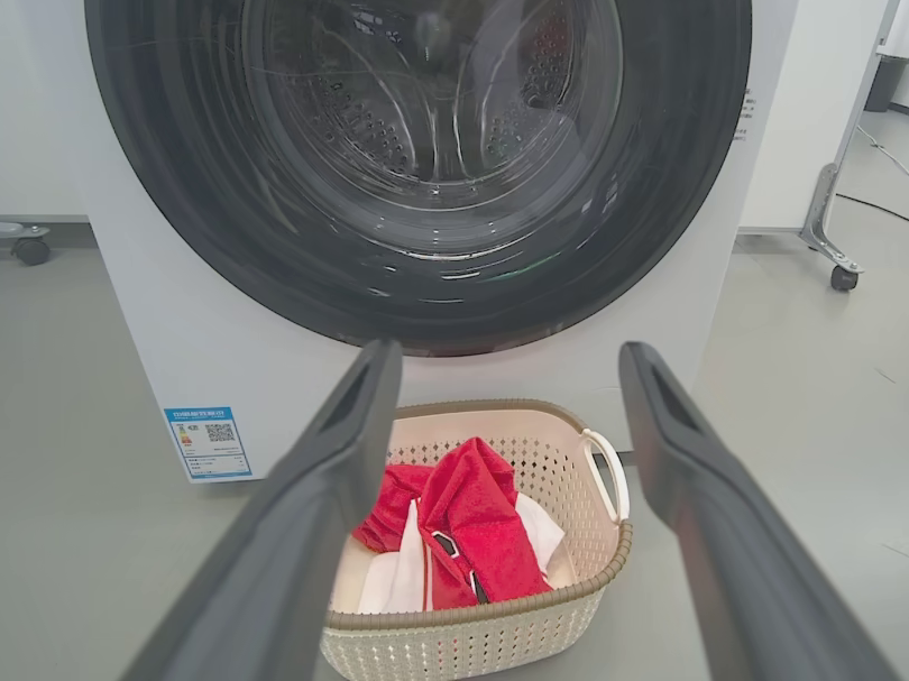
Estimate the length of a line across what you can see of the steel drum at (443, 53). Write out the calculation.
Actual span ≈ 28.3 cm
Endpoints: (262, 82), (616, 27)
Span in the image = √((616 - 262)² + (82 - 27)²) = 358 px
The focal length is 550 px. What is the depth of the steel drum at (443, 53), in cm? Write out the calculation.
Distance = focal length · actual span / span in the image = 550 · 28.3 / 358 = 43.5 cm
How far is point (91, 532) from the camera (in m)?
0.56
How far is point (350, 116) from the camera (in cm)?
45.6
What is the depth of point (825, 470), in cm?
71.8
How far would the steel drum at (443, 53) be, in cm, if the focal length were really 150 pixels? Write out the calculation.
Distance = focal length · actual span / span in the image = 150 · 28.3 / 358 = 11.9 cm
